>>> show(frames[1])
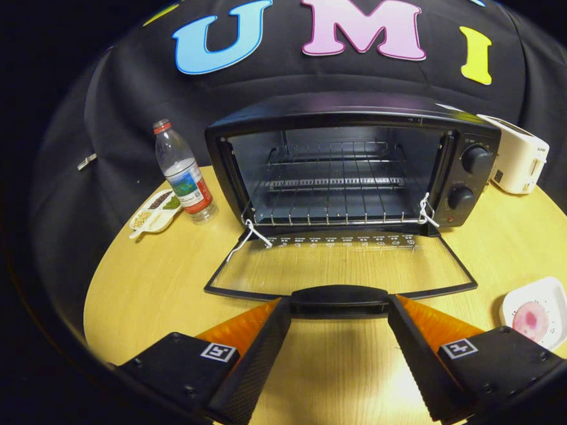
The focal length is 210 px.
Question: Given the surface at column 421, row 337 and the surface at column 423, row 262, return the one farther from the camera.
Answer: Of the surface at column 421, row 337 and the surface at column 423, row 262, the camera is farther from the surface at column 423, row 262.

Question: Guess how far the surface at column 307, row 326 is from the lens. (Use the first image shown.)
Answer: From where the picture was taken, the surface at column 307, row 326 is about 8 inches away.

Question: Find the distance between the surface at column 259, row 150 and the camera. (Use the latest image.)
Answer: As far as I can tell, the surface at column 259, row 150 is 13 inches from the camera.

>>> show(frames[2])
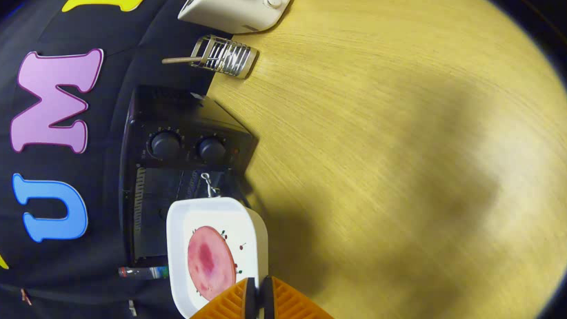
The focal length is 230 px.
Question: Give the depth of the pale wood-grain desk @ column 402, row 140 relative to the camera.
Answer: The range from the camera to the pale wood-grain desk @ column 402, row 140 is 8 inches.

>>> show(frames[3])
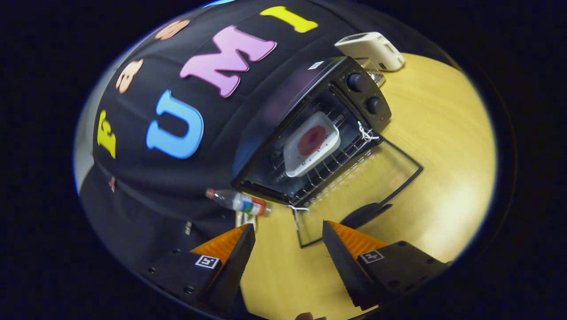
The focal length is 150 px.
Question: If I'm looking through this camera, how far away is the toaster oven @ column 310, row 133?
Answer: The toaster oven @ column 310, row 133 sits 13 inches from the camera.

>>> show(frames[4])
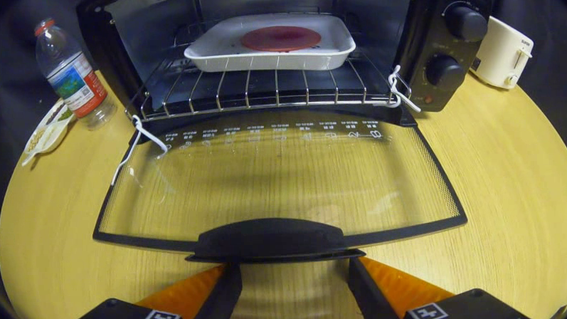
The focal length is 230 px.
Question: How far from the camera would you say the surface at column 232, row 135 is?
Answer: In camera coordinates, the surface at column 232, row 135 has a depth of 9 inches.

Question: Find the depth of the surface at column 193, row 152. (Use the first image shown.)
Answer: In camera coordinates, the surface at column 193, row 152 has a depth of 26 inches.

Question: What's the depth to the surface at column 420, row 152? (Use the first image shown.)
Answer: From where the picture was taken, the surface at column 420, row 152 is about 10 inches away.

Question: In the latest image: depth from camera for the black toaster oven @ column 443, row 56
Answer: The estimated depth of the black toaster oven @ column 443, row 56 from the camera is 6 inches.

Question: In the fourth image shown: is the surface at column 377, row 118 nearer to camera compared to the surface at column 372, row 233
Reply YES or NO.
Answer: NO

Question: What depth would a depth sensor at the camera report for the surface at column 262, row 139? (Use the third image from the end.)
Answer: The estimated depth of the surface at column 262, row 139 from the camera is 14 inches.

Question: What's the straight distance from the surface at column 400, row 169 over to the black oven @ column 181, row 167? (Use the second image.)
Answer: Measured in 3D, the distance from the surface at column 400, row 169 to the black oven @ column 181, row 167 is 10 inches.

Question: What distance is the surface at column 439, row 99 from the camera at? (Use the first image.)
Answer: Along the camera's viewing axis, the surface at column 439, row 99 is 17 inches out.

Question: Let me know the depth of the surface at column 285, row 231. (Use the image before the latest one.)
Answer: From where the picture was taken, the surface at column 285, row 231 is about 14 inches away.

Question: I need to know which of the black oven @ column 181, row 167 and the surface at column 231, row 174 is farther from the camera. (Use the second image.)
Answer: Given the black oven @ column 181, row 167 and the surface at column 231, row 174, the farther one from the lens is the surface at column 231, row 174.

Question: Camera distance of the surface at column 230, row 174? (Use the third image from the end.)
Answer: The depth of the surface at column 230, row 174 is 13 inches.

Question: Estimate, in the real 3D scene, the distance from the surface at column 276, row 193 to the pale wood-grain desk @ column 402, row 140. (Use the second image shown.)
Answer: The distance separating the surface at column 276, row 193 and the pale wood-grain desk @ column 402, row 140 is roughly 7 inches.

